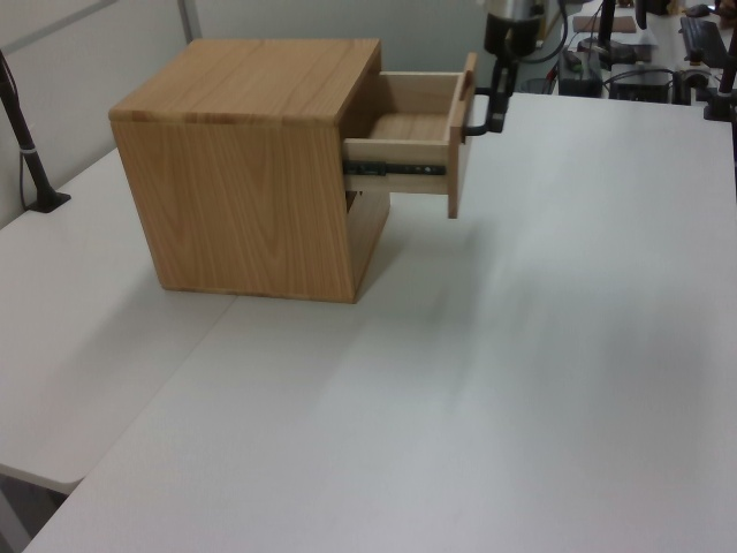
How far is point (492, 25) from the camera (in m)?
0.984
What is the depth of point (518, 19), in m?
0.966
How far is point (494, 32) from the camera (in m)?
0.986
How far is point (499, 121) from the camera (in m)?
1.079
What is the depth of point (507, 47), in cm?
98.6
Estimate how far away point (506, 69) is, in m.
1.006
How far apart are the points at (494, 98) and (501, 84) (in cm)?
2.4
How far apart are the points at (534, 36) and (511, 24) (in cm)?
4.0
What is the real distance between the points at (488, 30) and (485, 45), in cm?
2.3
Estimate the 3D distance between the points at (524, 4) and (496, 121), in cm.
18.8
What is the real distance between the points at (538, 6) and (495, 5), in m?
0.057
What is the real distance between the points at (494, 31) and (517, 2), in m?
0.055
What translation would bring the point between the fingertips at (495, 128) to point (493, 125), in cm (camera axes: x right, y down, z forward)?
-0.7, -0.2, -1.8
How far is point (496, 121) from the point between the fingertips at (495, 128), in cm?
2.4
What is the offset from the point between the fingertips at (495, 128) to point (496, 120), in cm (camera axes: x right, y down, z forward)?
-0.3, -0.7, -2.4
